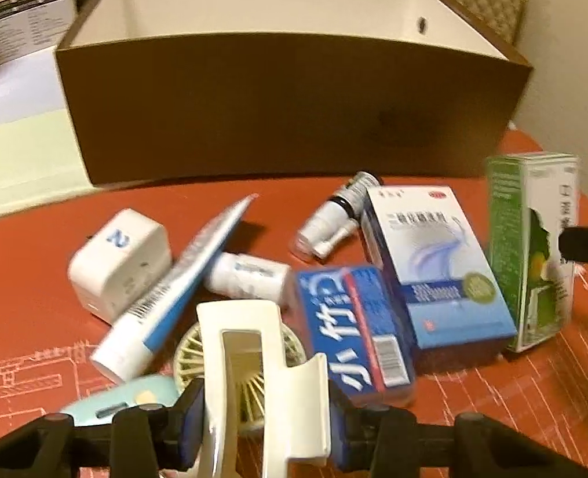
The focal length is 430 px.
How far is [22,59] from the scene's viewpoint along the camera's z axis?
0.451 m

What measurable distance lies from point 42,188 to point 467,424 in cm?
33.6

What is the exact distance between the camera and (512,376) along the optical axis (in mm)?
238

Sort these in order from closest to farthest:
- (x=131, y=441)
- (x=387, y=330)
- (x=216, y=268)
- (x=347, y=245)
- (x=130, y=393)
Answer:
(x=131, y=441) < (x=130, y=393) < (x=387, y=330) < (x=216, y=268) < (x=347, y=245)

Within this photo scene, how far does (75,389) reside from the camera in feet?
0.676

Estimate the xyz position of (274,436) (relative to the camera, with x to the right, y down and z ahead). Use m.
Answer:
(-0.006, 0.063, 0.128)

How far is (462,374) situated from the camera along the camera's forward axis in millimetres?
237

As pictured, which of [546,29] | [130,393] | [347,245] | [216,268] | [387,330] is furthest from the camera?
[546,29]

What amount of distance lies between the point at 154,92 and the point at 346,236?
16.2cm

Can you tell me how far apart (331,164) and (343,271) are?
4.67 inches

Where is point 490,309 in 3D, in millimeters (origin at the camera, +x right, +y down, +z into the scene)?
(111, 37, 222)

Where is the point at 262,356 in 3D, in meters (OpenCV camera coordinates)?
(-0.012, 0.044, 0.156)

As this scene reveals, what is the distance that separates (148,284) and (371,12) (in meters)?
0.413

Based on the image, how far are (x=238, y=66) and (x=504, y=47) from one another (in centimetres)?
22.4

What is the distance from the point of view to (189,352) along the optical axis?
0.643 feet

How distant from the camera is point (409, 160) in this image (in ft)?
1.112

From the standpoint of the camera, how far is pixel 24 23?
0.428 metres

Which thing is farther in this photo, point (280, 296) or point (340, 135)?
point (340, 135)

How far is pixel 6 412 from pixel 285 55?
0.269 meters

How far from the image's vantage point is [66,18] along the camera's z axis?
1.518 ft

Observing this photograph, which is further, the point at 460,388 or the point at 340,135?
the point at 340,135

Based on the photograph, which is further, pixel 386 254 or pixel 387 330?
pixel 386 254

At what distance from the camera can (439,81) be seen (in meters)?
0.280
